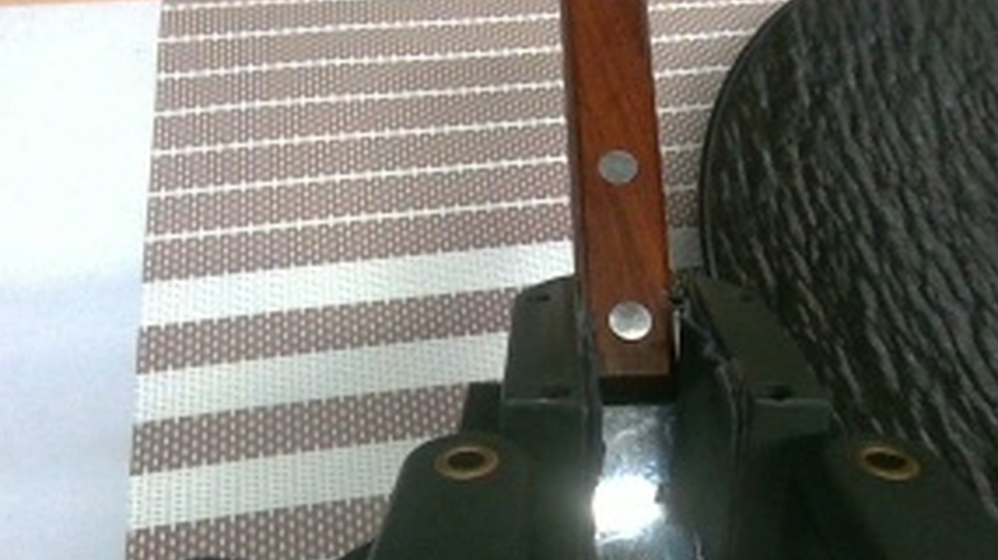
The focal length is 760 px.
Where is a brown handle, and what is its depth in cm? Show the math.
Pixel: (618, 232)
Opposite edges: (573, 166), (660, 161)
Apparent size = √((660 - 573)² + (166 - 161)²) = 87 px
Actual size ≈ 1.2 cm
Distance from the camera = focal length × actual size / apparent size = 760 × 1.2 / 87 = 10.5 cm
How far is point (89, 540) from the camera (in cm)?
14.8
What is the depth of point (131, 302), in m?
0.17
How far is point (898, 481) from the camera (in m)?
0.07
